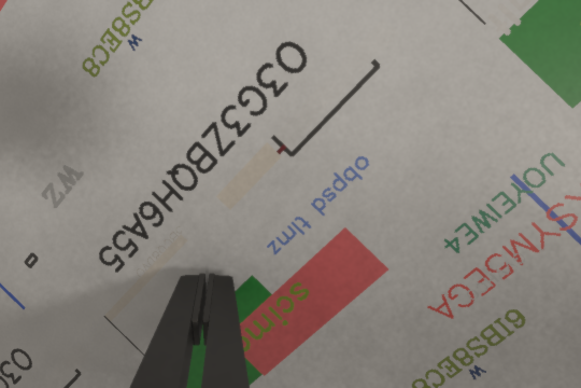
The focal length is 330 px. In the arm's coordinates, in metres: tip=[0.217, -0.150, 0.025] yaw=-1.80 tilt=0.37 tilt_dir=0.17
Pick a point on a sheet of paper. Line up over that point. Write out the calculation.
Sheet of paper: at (254, 169)
Going straight down, the gripper lands at: (209, 281)
Error right in the image ≈ 0.014 m
Error up in the image ≈ 0.034 m
Image right, in the arm's axes = (cos(yaw), sin(yaw)) = (cos(-1.80), sin(-1.80)) = (-0.227, -0.974)
Image up, in the arm's axes = (-sin(yaw), cos(yaw)) = (0.974, -0.227)
Move = error right · image right + error up · image up = 0.014 · (-0.227, -0.974) + 0.034 · (0.974, -0.227) = (0.030, -0.021) m
Target = tip + move = (0.217, -0.150) + (0.030, -0.021) = (0.247, -0.171) m
Distance to move = √(0.030² + (-0.021)²) = 0.037 m
Lined up before the move (within 0.02 m)? 0.037 ≥ 0.02, so no
